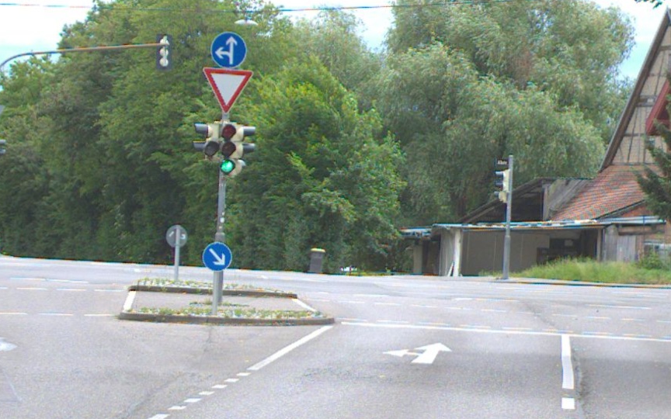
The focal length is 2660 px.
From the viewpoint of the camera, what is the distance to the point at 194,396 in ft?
77.9

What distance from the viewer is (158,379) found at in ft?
84.2

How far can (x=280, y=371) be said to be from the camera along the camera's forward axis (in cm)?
2772

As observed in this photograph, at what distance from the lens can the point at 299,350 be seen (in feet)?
103

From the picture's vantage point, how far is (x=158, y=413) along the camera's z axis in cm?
2162

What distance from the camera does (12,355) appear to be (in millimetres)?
29173

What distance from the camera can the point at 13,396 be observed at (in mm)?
22971
